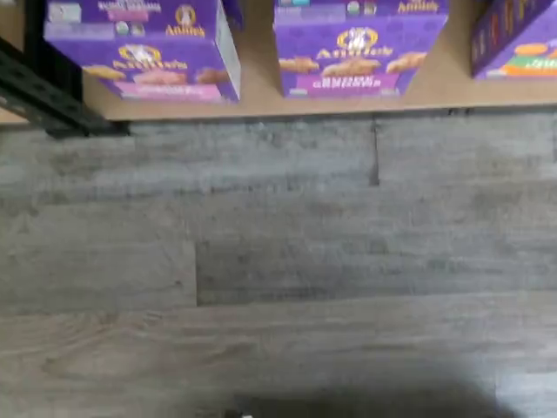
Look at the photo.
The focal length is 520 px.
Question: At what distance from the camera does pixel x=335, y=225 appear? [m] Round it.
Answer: 0.67 m

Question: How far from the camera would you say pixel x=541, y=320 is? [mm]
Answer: 653 mm

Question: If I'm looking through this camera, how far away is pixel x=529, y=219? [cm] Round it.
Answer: 66 cm

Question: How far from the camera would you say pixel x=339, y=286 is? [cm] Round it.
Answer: 66 cm

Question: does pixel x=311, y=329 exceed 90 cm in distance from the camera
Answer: no

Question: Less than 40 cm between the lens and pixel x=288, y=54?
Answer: no

